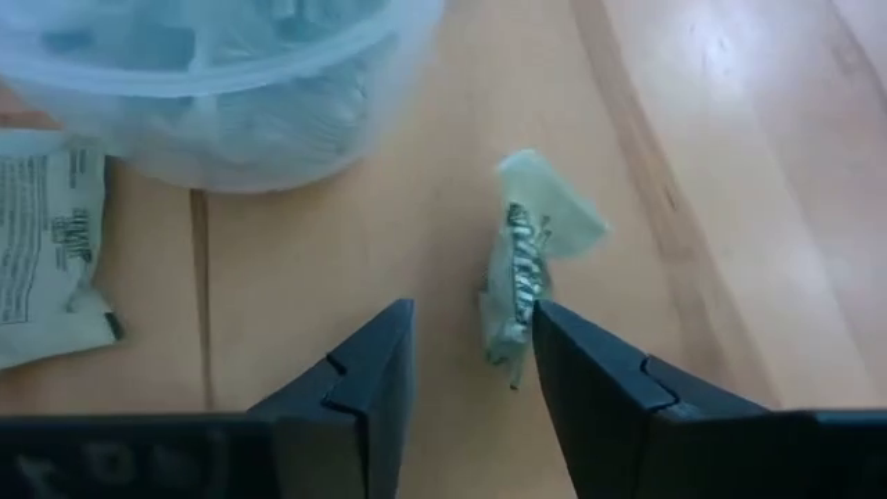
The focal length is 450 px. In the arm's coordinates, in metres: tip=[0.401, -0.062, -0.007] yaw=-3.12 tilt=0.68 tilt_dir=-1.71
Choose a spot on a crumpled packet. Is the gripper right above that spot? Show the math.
Crumpled packet: pixel (527, 264)
Going straight down, the gripper lands at: (485, 324)
Offset right in the picture ≈ 0.008 m
Offset up in the picture ≈ 0.013 m
Picture right, in the arm's axes = (cos(yaw), sin(yaw)) = (cos(-3.12), sin(-3.12)) = (-1.000, -0.022)
Picture up, in the arm's axes = (-sin(yaw), cos(yaw)) = (0.022, -1.000)
Move = offset right × picture right + offset up × picture up = 0.008 × (-1.000, -0.022) + 0.013 × (0.022, -1.000) = (-0.008, -0.013) m
New position = tip + move = (0.401, -0.062) + (-0.008, -0.013) = (0.393, -0.075) m
Distance to move = √((-0.008)² + (-0.013)²) = 0.015 m
Lined up (within 0.02 m)? 0.015 < 0.02, so yes
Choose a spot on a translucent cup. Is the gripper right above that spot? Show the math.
Translucent cup: pixel (208, 96)
Going straight down, the gripper lands at: (485, 324)
Offset right in the picture ≈ -0.048 m
Offset up in the picture ≈ 0.019 m
Picture right, in the arm's axes = (cos(yaw), sin(yaw)) = (cos(-3.12), sin(-3.12)) = (-1.000, -0.022)
Picture up, in the arm's axes = (-sin(yaw), cos(yaw)) = (0.022, -1.000)
Move = offset right × picture right + offset up × picture up = -0.048 × (-1.000, -0.022) + 0.019 × (0.022, -1.000) = (0.048, -0.018) m
New position = tip + move = (0.401, -0.062) + (0.048, -0.018) = (0.449, -0.080) m
Distance to move = √(0.048² + (-0.018)²) = 0.051 m
Lined up (within 0.02 m)? 0.051 ≥ 0.02, so no
